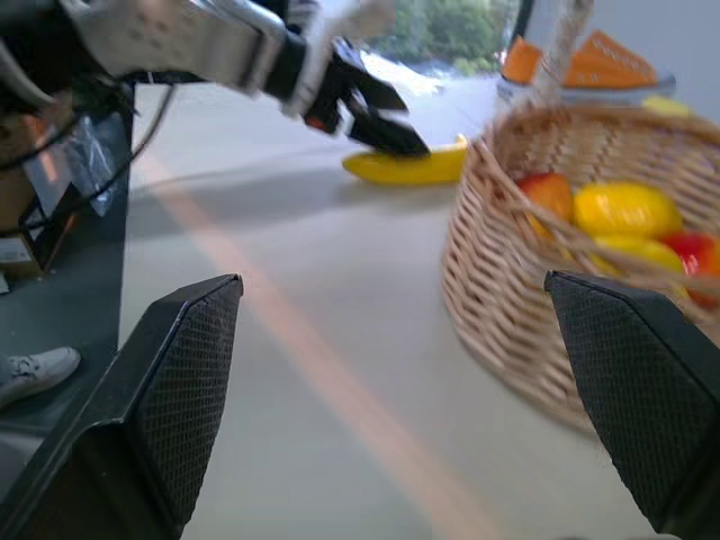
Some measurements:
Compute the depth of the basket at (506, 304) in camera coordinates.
21.3 centimetres.
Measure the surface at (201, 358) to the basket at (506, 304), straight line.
17.0 centimetres.
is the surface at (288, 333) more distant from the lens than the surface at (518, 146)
Nope.
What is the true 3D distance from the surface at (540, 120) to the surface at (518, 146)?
2.1 centimetres.
